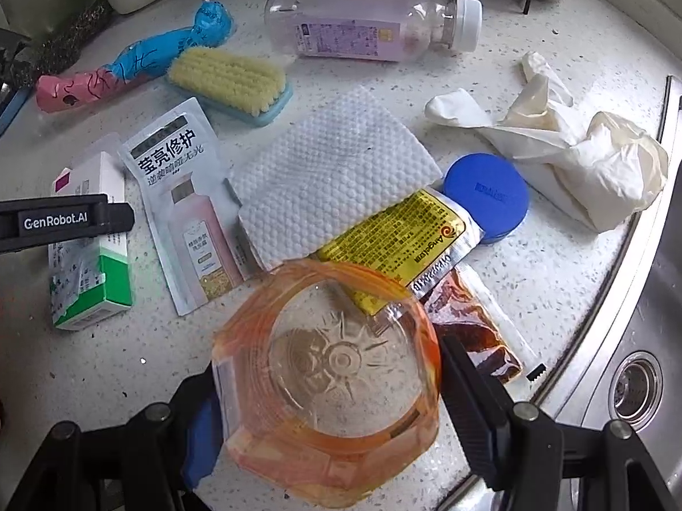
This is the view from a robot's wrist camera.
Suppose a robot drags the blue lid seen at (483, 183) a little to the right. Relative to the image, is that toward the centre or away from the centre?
away from the centre
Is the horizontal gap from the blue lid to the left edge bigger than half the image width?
yes
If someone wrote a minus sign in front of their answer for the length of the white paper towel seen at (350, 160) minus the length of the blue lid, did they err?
yes
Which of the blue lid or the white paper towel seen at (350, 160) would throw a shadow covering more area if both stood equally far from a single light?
the white paper towel
